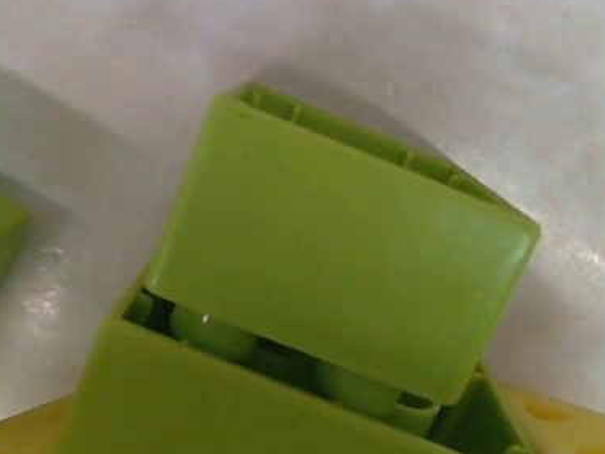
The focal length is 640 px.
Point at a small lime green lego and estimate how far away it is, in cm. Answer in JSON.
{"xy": [285, 398], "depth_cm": 6.0}
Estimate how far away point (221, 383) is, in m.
0.06
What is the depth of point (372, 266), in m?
0.06
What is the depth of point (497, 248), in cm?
6.0
